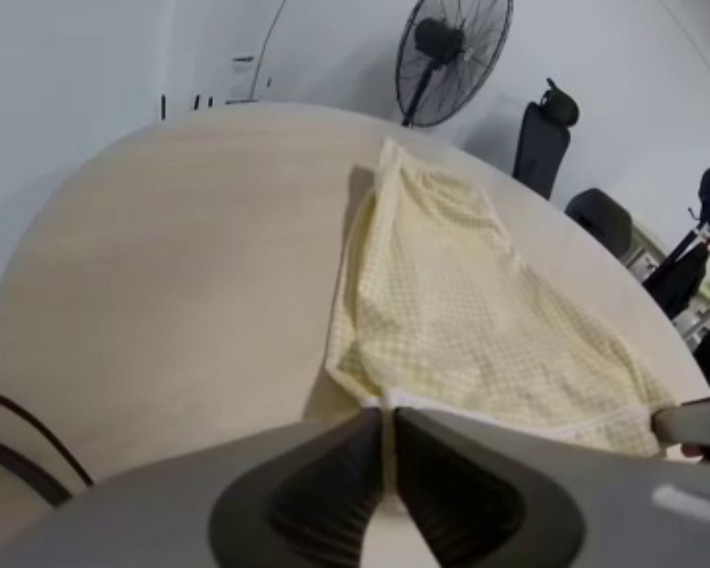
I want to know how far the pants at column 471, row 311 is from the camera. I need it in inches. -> 8.8 in
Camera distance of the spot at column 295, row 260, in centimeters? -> 21.8 cm
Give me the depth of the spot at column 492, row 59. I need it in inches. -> 44.9 in
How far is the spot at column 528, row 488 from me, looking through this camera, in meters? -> 0.055 m
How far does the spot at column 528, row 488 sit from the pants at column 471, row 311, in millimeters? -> 178 mm
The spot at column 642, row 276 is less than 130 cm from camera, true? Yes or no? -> no
